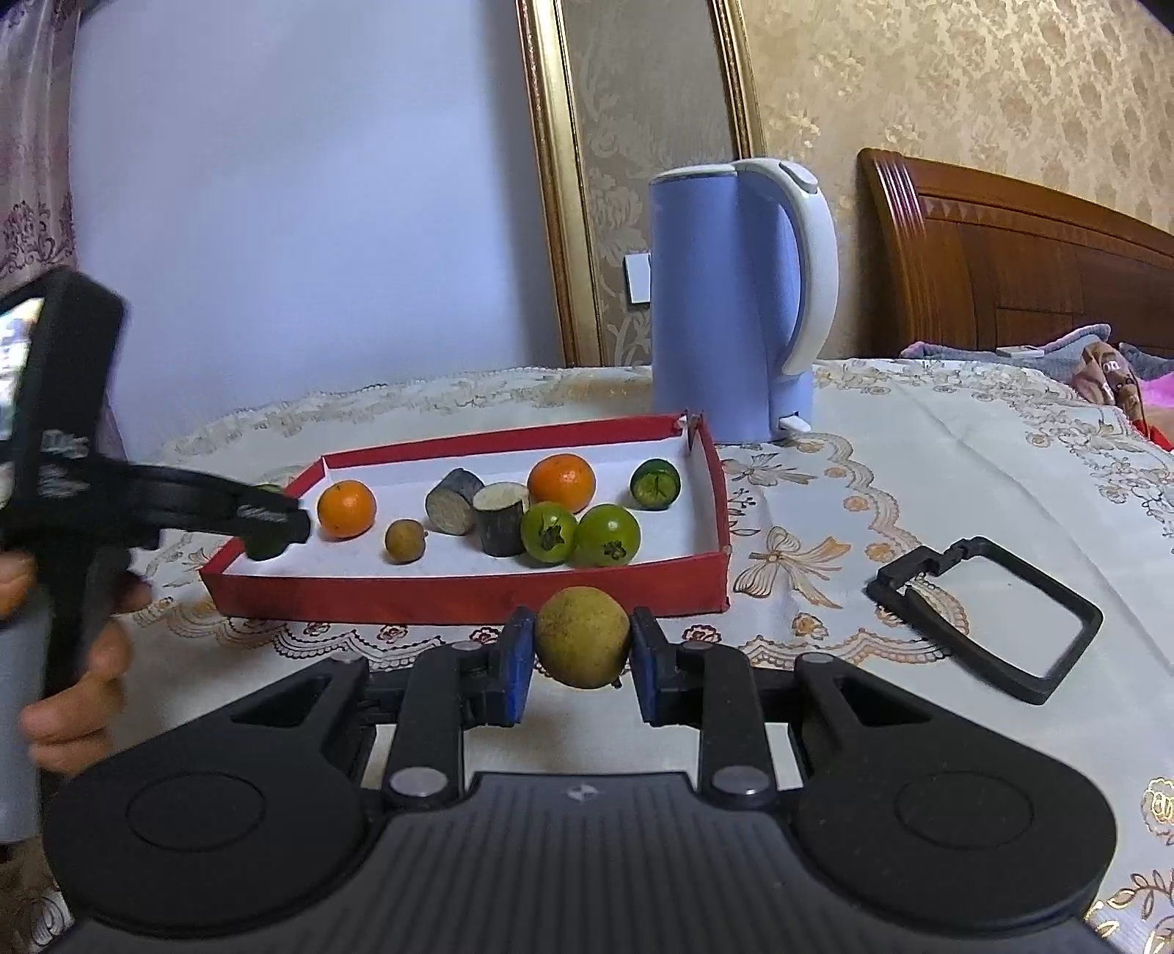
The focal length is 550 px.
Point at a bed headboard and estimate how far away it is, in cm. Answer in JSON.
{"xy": [992, 260], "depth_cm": 84.3}
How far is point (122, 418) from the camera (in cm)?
108.6
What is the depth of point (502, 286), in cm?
102.1
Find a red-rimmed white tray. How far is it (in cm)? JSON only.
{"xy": [323, 581], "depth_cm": 26.7}
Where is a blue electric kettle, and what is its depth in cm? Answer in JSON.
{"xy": [743, 236], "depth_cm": 38.0}
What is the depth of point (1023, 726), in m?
0.15
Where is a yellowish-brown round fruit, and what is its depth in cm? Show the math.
Location: (580, 634)
Opposite edges: (582, 586), (582, 687)
Span in the image = 687 − 586 = 101 px
Actual span ≈ 2.5 cm
Depth = focal length × actual span / span in the image = 550 × 2.5 / 101 = 13.6 cm
